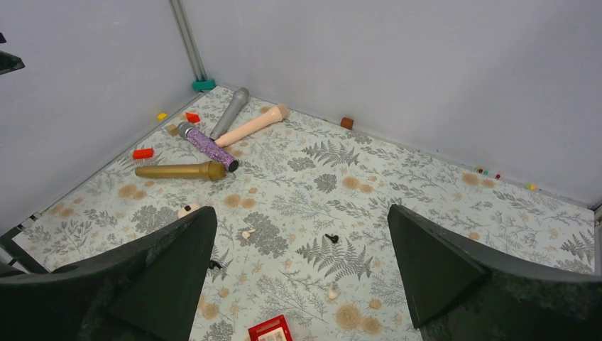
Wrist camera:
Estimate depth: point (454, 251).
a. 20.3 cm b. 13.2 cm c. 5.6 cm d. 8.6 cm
d
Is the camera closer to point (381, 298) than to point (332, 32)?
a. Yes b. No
a
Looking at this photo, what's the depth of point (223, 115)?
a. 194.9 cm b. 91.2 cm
b
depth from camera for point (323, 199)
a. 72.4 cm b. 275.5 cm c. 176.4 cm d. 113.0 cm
a
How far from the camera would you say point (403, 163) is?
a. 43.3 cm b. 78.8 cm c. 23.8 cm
b
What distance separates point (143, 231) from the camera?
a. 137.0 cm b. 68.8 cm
b
